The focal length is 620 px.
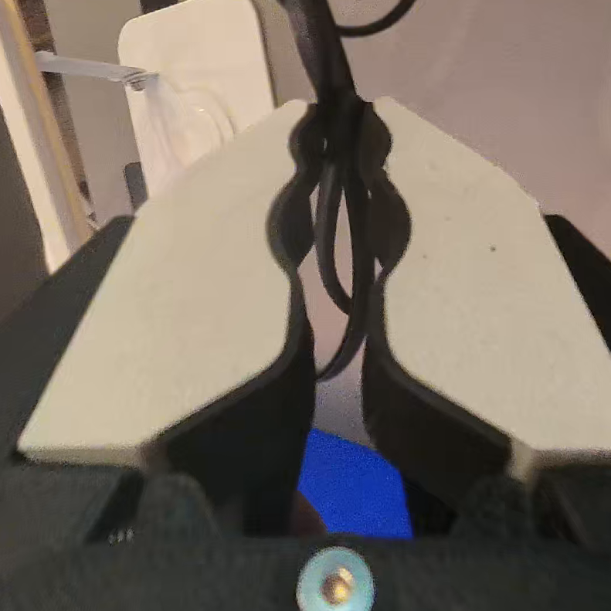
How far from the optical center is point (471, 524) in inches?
2.44

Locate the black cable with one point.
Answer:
(310, 8)

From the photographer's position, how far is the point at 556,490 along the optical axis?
0.065 m

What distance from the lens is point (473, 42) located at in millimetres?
342

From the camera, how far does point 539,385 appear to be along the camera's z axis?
7.2 cm

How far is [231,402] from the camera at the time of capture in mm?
72

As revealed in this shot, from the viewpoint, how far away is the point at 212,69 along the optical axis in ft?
1.536
